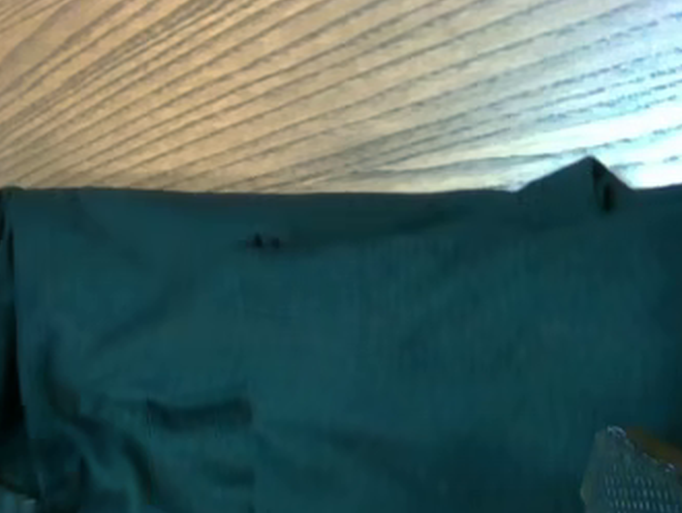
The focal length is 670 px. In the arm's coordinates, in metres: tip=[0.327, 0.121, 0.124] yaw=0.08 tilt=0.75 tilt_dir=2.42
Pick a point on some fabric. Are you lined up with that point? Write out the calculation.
Fabric: pixel (304, 381)
Spot straight below the gripper: (503, 361)
Gap right in the picture ≈ -0.068 m
Gap up in the picture ≈ -0.013 m
Picture right, in the arm's axes = (cos(yaw), sin(yaw)) = (cos(0.08), sin(0.08)) = (0.997, 0.080)
Picture up, in the arm's axes = (-sin(yaw), cos(yaw)) = (-0.080, 0.997)
Move = gap right * picture right + gap up * picture up = -0.068 * (0.997, 0.080) + (-0.013) * (-0.080, 0.997) = (-0.067, -0.018) m
Goal = tip + move = (0.327, 0.121) + (-0.067, -0.018) = (0.260, 0.103) m
Length of the move = sqrt((-0.067)^2 + (-0.018)^2) = 0.069 m
Lined up (within 0.02 m)? 0.069 >= 0.02, so no
